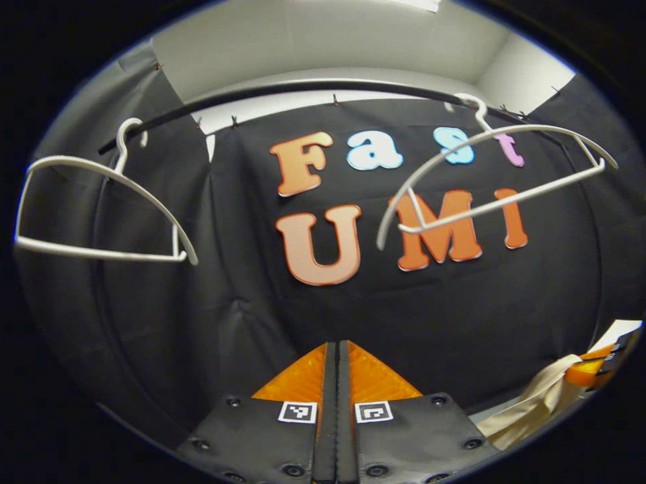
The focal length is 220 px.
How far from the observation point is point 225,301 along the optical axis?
703 mm

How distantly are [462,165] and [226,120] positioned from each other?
4.386ft

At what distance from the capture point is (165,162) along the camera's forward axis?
52.7cm

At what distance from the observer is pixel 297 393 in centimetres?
7.9

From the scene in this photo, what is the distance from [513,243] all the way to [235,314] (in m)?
1.097

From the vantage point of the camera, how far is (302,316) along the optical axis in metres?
0.757

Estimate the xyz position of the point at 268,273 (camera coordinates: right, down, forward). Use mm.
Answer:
(-209, 138, 798)

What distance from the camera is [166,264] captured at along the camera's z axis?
0.505 m

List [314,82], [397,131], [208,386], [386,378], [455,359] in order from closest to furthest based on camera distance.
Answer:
[386,378], [314,82], [208,386], [455,359], [397,131]

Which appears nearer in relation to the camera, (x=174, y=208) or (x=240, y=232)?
(x=174, y=208)

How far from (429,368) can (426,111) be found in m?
1.346

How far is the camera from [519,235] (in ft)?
1.864

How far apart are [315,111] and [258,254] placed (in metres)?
0.843

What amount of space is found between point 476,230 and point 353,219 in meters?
0.451

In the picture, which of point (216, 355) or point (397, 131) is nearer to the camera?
point (216, 355)

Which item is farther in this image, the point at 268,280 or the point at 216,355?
the point at 268,280

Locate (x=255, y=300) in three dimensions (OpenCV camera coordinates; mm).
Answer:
(-262, 252, 770)

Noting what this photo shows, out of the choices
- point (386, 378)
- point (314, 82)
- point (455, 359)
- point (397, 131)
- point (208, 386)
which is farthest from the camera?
point (397, 131)

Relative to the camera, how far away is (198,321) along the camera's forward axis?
1.830 ft

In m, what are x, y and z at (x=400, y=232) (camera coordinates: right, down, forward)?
(0.255, -0.035, 0.679)

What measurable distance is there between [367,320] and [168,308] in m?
0.650

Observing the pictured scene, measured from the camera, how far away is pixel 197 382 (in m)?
0.429

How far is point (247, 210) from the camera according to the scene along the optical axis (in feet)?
2.726
